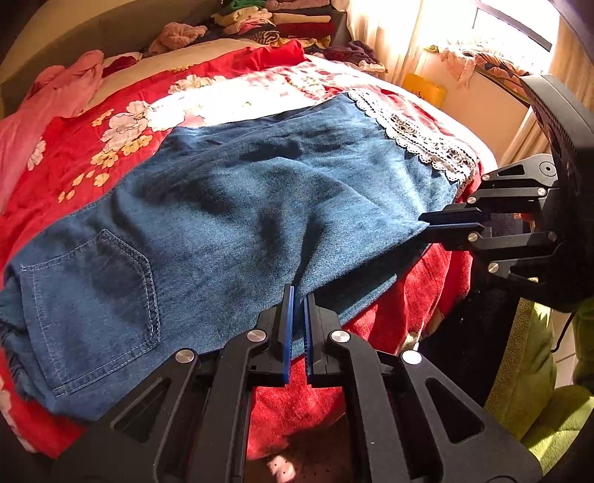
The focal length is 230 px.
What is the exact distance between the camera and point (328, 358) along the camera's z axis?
7.0 centimetres

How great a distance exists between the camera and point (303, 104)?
0.309 meters

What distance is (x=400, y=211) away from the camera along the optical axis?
0.182m

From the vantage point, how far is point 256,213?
0.159 metres

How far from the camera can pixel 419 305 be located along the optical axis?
170mm

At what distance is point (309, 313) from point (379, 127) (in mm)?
252

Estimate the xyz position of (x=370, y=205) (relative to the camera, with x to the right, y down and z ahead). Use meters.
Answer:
(0.055, -0.023, 0.161)

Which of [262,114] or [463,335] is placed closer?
[463,335]

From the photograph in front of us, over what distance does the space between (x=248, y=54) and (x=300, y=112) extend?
0.378 m

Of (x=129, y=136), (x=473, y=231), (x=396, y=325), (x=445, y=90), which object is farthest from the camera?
(x=445, y=90)

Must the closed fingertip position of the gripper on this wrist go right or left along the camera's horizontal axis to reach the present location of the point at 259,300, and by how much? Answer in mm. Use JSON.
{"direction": "left", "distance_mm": 22}

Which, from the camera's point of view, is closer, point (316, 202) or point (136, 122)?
point (316, 202)

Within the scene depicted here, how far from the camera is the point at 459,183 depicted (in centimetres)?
19.6

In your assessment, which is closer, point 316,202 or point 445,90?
point 316,202

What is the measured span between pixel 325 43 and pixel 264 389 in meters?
2.132

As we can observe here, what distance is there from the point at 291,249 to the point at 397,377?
0.102 meters

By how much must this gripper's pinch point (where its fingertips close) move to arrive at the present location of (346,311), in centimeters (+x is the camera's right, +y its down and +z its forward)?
(3.4, 1.4, 1.1)

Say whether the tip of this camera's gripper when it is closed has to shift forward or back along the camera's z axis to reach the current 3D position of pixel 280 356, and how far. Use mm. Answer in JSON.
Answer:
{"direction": "back", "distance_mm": 60}

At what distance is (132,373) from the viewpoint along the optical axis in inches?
3.56

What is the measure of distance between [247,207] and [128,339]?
0.123m

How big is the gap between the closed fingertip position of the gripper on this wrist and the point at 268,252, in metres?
0.034

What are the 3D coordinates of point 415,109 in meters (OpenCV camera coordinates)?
(0.238, -0.255, 0.360)

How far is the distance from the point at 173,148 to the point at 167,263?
0.119m

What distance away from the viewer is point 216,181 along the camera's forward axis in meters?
0.164

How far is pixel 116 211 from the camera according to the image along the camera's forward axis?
14.0 centimetres

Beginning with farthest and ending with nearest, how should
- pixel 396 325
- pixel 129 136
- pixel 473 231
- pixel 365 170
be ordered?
pixel 129 136, pixel 365 170, pixel 396 325, pixel 473 231

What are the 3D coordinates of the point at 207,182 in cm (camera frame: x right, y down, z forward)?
(-6.8, -4.2, 16.3)
